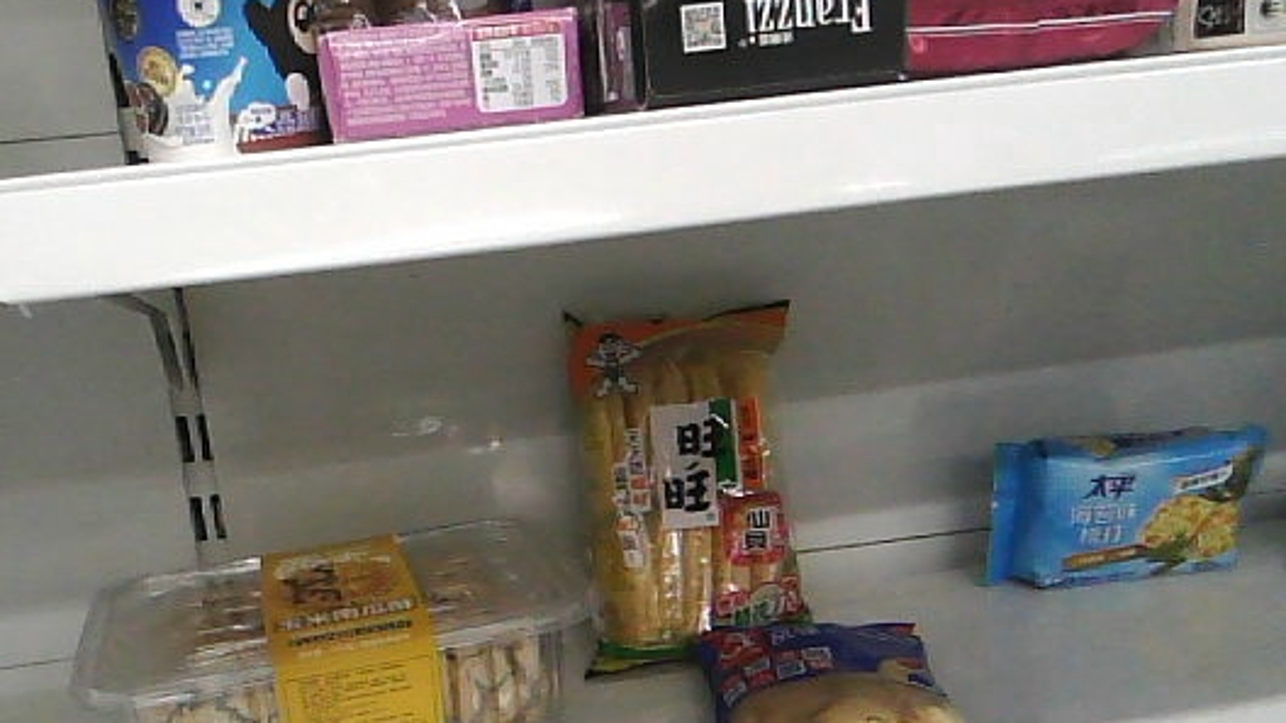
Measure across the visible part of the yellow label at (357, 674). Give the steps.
Physical size ≈ 7.1 cm
Edges: (277, 688), (438, 662)
Size in pixels = √((438 − 277)² + (688 − 662)²) = 163 px
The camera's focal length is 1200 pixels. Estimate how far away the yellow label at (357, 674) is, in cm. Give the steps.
Distance = focal length × physical size / size in pixels = 1200 × 7.1 / 163 = 52.3 cm
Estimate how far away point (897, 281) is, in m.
0.740
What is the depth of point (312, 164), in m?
0.311
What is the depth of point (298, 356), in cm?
69.7
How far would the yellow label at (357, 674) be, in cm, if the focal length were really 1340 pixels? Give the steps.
Distance = focal length × physical size / size in pixels = 1340 × 7.1 / 163 = 58.4 cm
